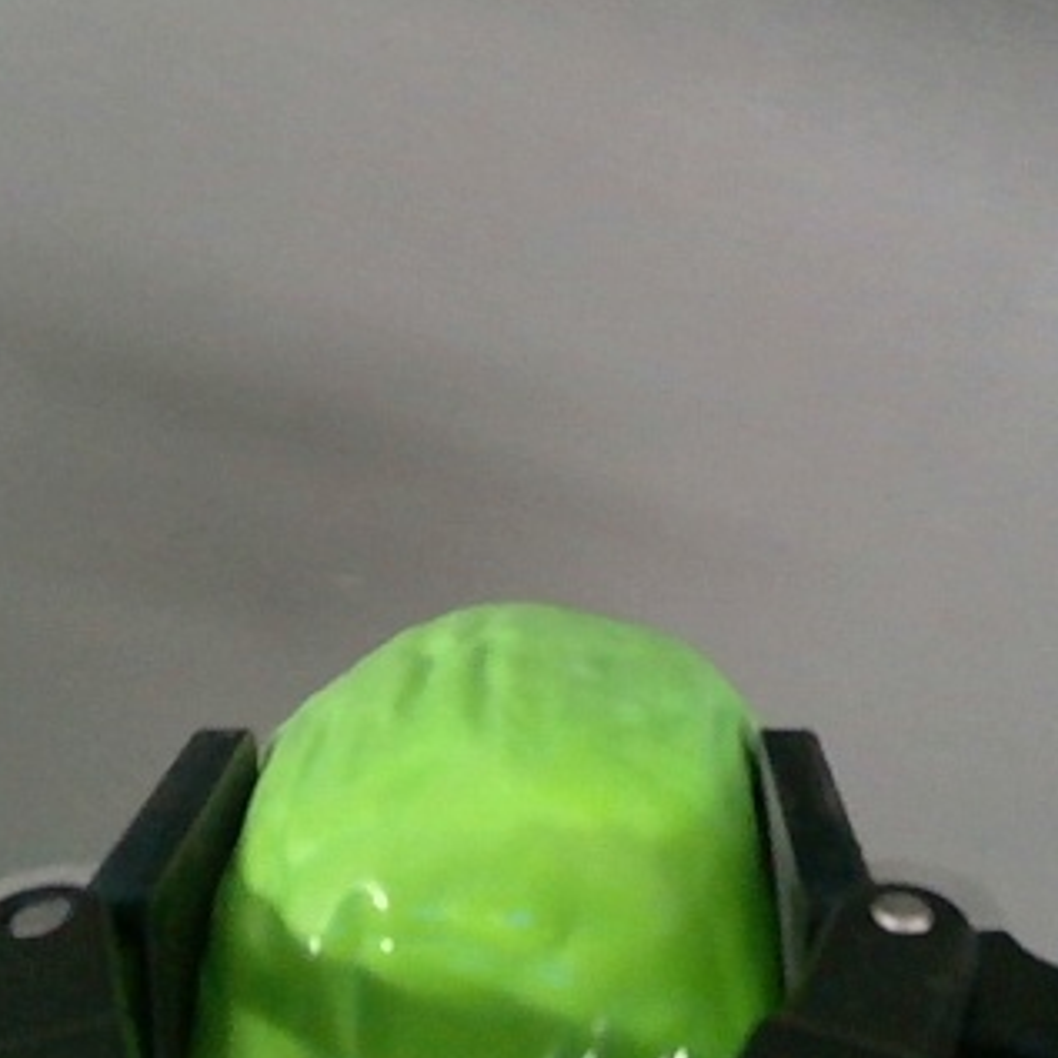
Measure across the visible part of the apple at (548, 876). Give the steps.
Actual span ≈ 5.2 cm
Opposite edges: (228, 876), (772, 876)
Span in the image = 772 − 228 = 544 px
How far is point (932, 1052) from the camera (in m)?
0.093
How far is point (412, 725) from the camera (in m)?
0.122
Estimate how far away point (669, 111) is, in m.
0.485
